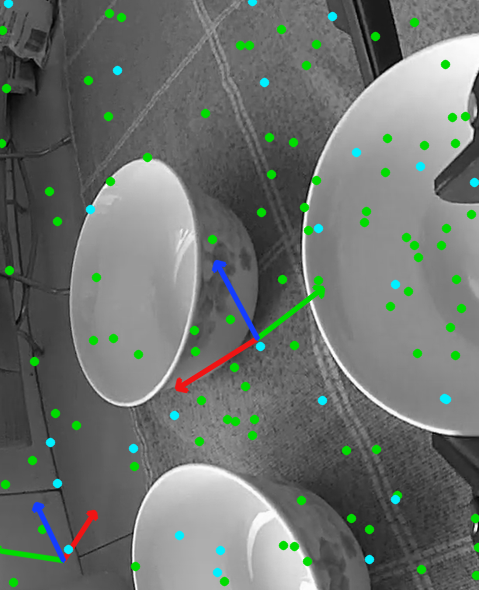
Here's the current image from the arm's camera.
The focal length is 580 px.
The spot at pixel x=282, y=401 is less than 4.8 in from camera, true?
No.
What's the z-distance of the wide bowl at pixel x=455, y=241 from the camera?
6.5 in.
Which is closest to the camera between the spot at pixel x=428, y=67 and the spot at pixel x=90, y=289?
The spot at pixel x=428, y=67.
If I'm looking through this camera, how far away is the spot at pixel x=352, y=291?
6.7 in.
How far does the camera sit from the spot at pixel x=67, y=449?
16.1 in.
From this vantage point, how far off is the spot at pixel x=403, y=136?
6.6 in.
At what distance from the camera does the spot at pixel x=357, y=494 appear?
8.5 in.
